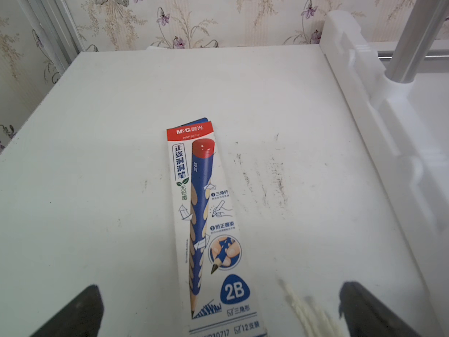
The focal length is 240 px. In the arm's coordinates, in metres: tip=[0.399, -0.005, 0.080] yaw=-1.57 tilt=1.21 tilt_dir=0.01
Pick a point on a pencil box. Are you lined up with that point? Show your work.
Pencil box: at (222, 315)
Going straight down, the gripper lands at: (227, 327)
Gap right in the image ≈ -0.003 m
Gap up in the image ≈ 0.005 m
Image right, in the arm's axes = (cos(yaw), sin(yaw)) = (cos(-1.57), sin(-1.57)) = (0.001, -1.000)
Image up, in the arm's axes = (-sin(yaw), cos(yaw)) = (1.000, 0.001)
Move = gap right * image right + gap up * image up = -0.003 * (0.001, -1.000) + 0.005 * (1.000, 0.001) = (0.005, 0.003) m
Goal = tip + move = (0.399, -0.005) + (0.005, 0.003) = (0.404, -0.002) m
Distance to move = sqrt(0.005^2 + 0.003^2) = 0.006 m
Lined up (within 0.02 m)? 0.006 < 0.02, so yes
